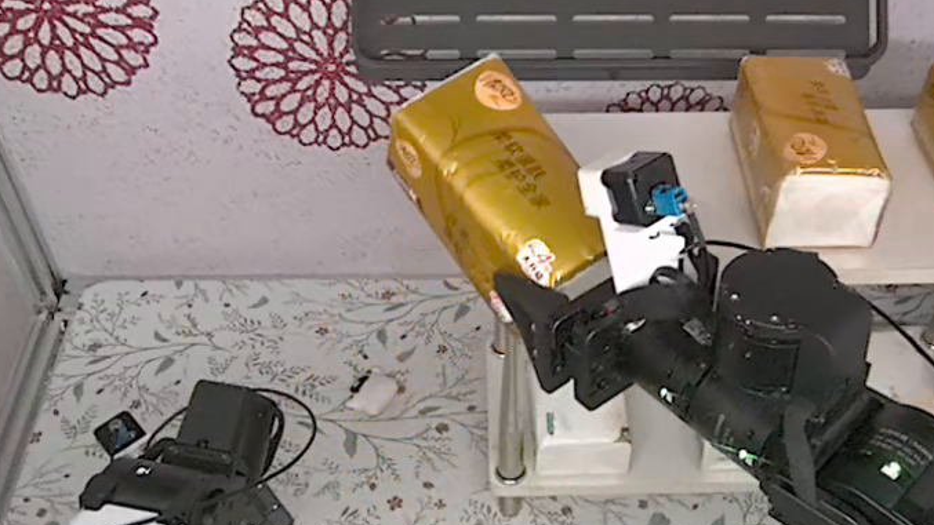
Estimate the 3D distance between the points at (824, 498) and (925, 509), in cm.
4.5
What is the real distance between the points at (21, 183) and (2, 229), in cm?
6.1
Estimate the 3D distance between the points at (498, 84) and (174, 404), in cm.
63.6
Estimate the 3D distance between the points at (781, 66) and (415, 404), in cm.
52.3
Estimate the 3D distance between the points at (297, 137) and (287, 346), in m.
0.237
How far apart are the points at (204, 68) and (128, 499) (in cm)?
61.7
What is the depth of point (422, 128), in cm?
62.9
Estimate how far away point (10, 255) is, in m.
1.209
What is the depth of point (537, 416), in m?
0.966
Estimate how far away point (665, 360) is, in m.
0.562
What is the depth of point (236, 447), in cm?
69.3
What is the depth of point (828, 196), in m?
0.737
